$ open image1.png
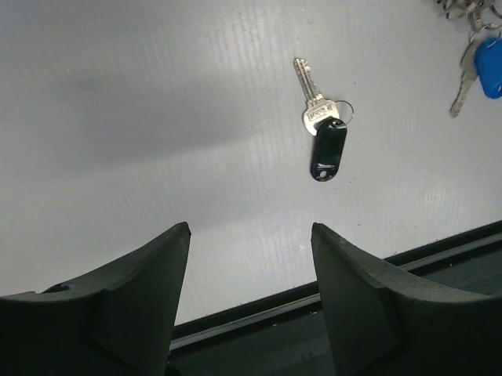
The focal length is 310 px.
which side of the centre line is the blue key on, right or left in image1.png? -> right
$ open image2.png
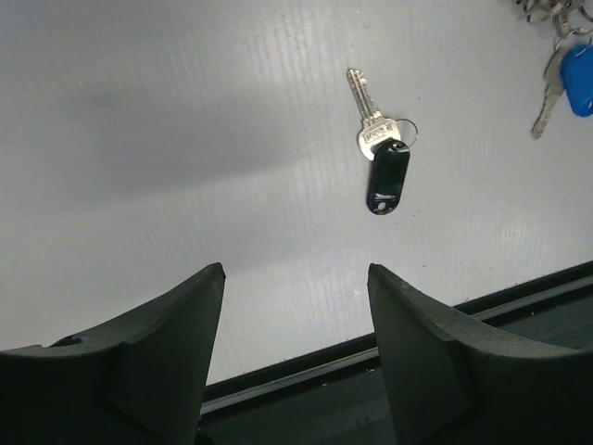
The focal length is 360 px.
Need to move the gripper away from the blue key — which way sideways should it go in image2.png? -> left
